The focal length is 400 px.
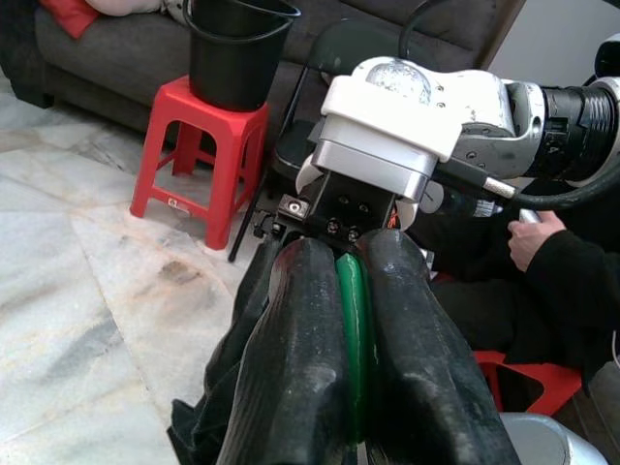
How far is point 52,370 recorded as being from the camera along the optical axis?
0.831 metres

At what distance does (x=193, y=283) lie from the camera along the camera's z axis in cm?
113.0

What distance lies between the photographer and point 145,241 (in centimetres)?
118.0

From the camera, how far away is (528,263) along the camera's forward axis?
66.4 centimetres

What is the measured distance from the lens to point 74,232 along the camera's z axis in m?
1.108

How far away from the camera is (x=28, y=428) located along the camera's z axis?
2.444 feet

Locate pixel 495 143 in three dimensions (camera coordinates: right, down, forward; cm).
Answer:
(10.8, -5.3, 23.3)

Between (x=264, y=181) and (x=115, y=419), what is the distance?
2.441 feet

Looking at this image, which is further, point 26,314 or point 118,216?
point 118,216

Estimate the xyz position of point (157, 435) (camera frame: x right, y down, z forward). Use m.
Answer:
(-0.323, 0.416, 0.800)

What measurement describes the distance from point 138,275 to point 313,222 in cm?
104.1

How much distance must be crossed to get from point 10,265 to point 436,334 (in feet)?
3.915

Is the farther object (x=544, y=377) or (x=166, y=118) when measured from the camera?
(x=166, y=118)

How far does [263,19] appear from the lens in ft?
3.062

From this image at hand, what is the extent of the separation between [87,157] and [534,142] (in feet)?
4.872

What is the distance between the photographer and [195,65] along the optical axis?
107.5 cm

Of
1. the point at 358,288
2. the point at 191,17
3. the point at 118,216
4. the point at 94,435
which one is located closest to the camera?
the point at 358,288
